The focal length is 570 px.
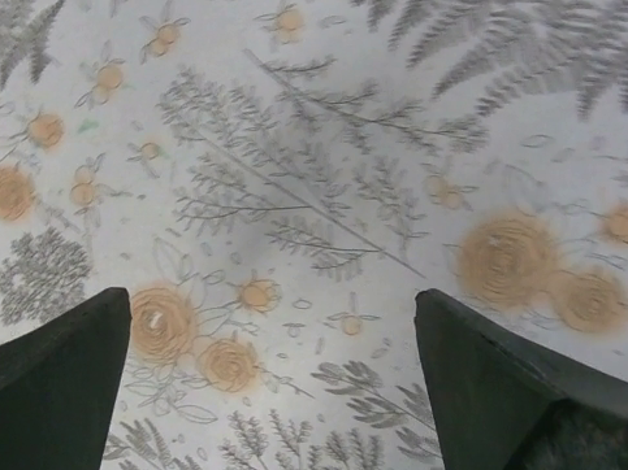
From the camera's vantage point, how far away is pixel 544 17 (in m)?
0.26

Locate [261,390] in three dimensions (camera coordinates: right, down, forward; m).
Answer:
(-0.026, 0.077, 0.280)

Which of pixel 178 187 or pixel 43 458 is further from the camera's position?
pixel 178 187

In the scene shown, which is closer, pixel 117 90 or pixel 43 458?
pixel 43 458

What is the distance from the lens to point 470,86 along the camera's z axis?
0.27 m

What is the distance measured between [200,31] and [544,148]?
17.2 centimetres

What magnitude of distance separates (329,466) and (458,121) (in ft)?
0.58

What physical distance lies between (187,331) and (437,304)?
176mm

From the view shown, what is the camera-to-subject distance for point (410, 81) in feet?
0.88

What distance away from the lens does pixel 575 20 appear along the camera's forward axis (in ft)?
0.86

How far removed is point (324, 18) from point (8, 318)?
8.82 inches

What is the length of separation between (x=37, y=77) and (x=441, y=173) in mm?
210

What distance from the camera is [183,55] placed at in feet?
0.90

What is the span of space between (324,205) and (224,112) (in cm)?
6.7

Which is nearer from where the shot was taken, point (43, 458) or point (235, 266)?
point (43, 458)

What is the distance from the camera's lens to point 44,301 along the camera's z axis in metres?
0.29

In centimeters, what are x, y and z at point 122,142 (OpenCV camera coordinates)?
(-9.7, -4.7, 27.9)

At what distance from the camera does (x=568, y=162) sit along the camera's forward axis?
26.4cm

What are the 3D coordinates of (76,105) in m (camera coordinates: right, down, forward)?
(-0.122, -0.066, 0.280)

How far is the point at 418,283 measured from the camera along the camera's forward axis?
27.2 centimetres

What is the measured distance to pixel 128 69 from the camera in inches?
10.92
